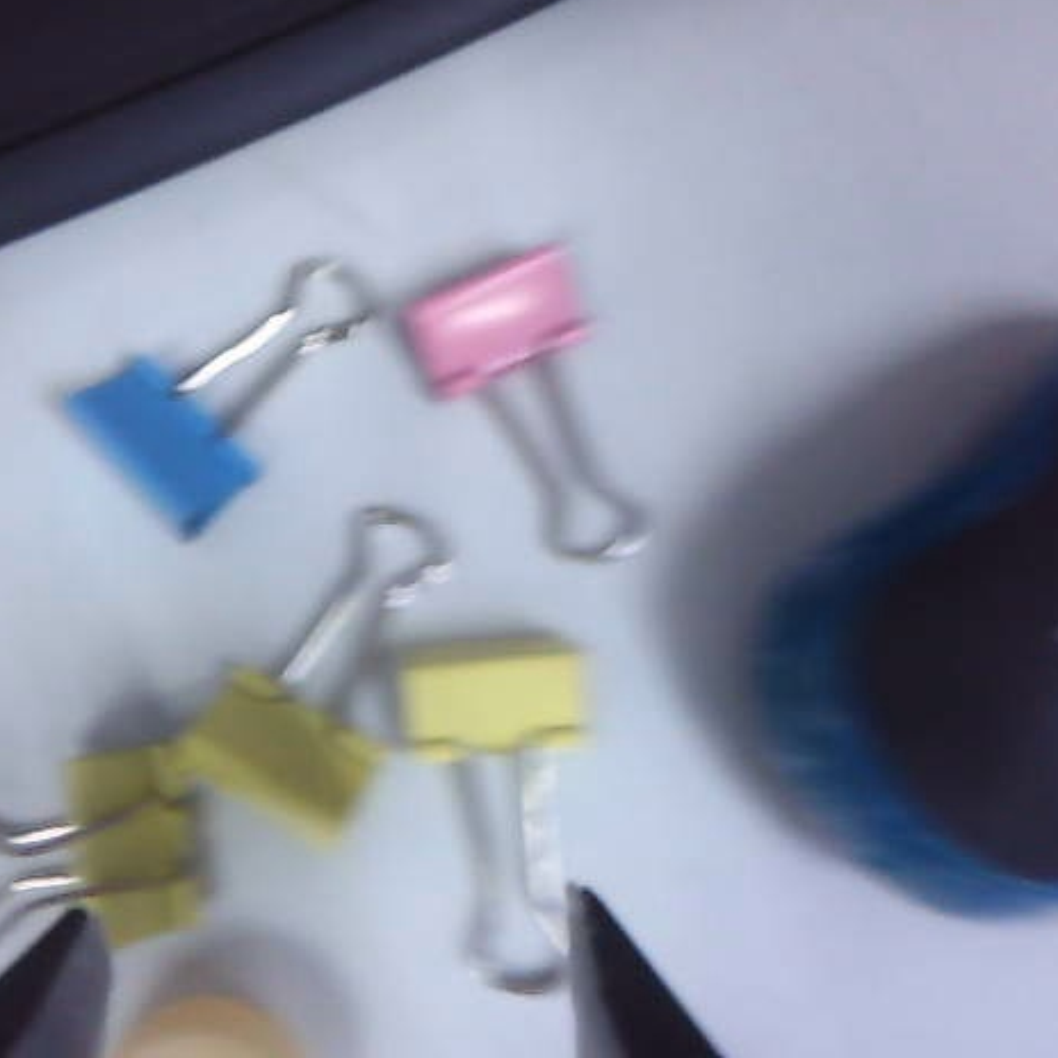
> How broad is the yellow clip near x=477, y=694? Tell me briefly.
The yellow clip near x=477, y=694: about 1.6 cm.
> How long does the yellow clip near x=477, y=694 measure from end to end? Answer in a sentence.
I'd say 2.6 cm.
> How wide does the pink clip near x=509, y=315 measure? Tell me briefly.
Approximately 1.5 cm.
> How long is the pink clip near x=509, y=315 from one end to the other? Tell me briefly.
Looks like 2.7 cm.
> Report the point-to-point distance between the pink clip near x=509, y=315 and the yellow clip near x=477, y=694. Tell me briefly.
Straight line: 5.8 cm.
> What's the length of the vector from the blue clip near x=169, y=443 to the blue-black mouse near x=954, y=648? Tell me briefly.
Best guess: 11.0 cm.
